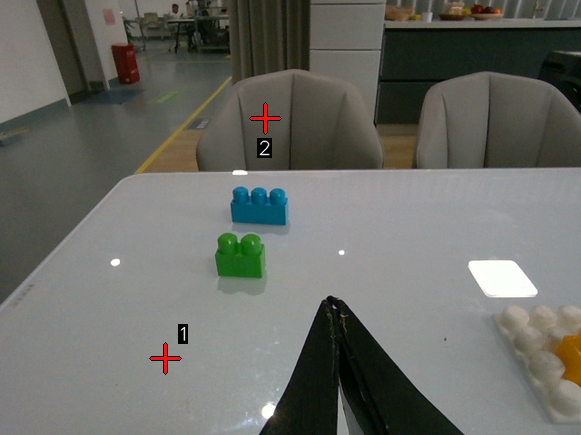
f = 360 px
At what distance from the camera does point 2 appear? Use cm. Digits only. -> 100.3
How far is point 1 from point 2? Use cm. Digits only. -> 74.9
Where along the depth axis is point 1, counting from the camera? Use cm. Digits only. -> 40.2
